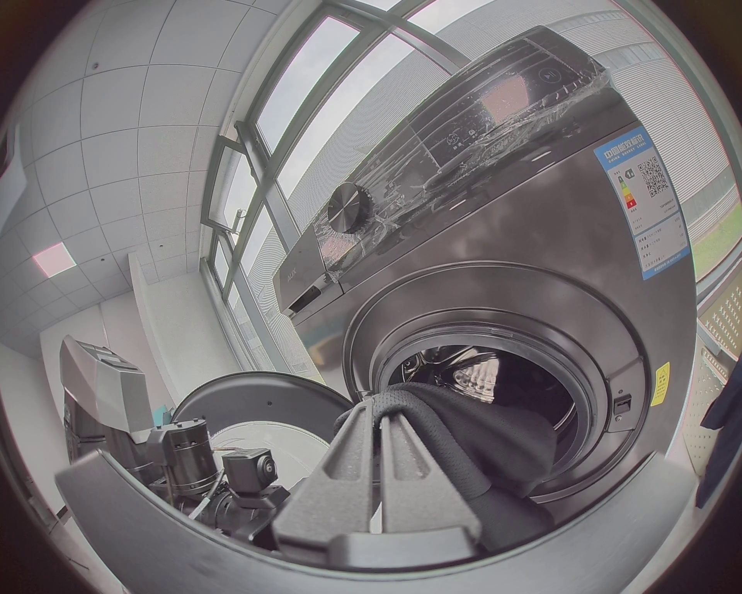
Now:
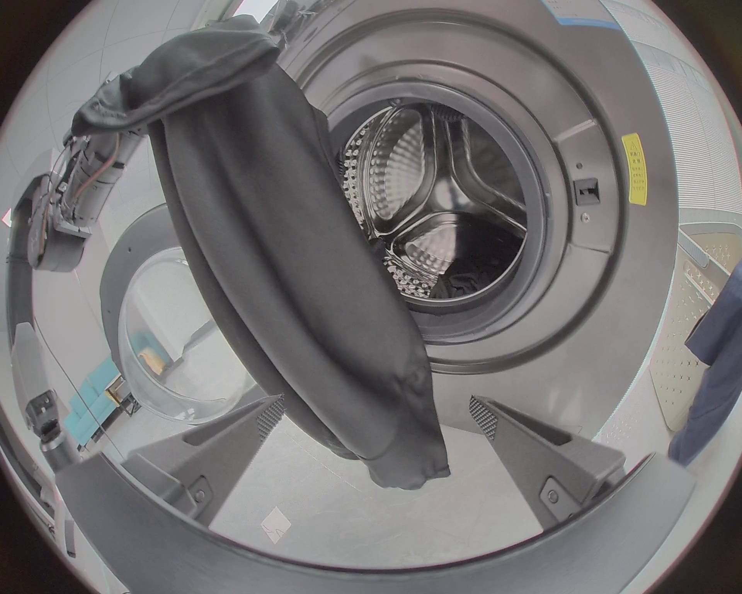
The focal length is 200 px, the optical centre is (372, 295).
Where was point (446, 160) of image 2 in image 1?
hidden
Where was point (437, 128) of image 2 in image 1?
hidden
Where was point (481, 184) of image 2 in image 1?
hidden
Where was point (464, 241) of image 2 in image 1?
[510, 369]
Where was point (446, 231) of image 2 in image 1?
[493, 363]
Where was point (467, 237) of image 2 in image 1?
[513, 365]
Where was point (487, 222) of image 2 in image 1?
hidden
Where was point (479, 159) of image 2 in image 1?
hidden
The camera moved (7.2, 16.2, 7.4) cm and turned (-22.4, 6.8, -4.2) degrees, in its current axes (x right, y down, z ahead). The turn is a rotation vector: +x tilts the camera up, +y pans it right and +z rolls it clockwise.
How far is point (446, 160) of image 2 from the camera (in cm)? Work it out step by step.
Same point in image 1: hidden, so can't triangulate
Depth ≈ 36.0 cm
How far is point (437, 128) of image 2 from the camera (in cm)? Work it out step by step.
Same point in image 1: hidden, so can't triangulate
Depth ≈ 33.6 cm
